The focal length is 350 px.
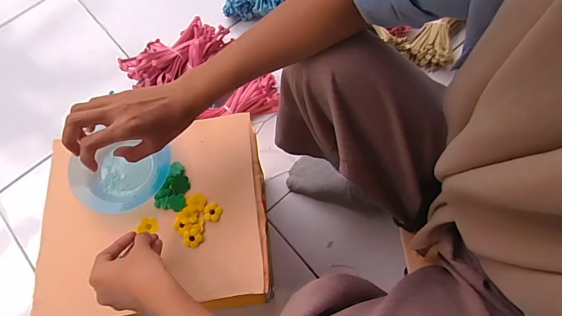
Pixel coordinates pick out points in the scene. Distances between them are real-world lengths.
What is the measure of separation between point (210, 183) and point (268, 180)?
256 millimetres

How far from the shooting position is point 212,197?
0.45m

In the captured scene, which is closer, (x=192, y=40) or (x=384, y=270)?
(x=384, y=270)

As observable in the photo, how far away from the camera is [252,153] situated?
470 mm

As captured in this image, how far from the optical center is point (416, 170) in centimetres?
41.3

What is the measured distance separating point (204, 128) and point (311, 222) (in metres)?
0.30

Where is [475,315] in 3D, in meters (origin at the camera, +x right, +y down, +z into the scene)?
(0.198, 0.160, 0.356)

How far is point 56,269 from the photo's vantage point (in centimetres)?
43.7

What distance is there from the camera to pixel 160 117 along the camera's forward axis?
1.179ft

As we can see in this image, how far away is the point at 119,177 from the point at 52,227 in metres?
0.11

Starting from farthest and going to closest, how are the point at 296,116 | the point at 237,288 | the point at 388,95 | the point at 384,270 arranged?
the point at 384,270 → the point at 296,116 → the point at 237,288 → the point at 388,95

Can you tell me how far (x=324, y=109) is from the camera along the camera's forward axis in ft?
1.28

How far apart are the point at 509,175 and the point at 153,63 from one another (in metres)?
0.65

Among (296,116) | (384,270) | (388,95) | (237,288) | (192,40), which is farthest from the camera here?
(192,40)

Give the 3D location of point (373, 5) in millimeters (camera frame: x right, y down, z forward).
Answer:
(79, -131, 301)

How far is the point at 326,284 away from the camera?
373 mm

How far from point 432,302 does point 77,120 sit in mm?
408

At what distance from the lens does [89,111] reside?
0.34m

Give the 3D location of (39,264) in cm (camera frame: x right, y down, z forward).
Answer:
(-30.0, 13.3, 43.6)

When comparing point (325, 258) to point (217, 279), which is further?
point (325, 258)

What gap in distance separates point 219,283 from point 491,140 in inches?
13.03

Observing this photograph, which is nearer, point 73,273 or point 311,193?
point 73,273

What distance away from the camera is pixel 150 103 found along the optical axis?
1.179 ft
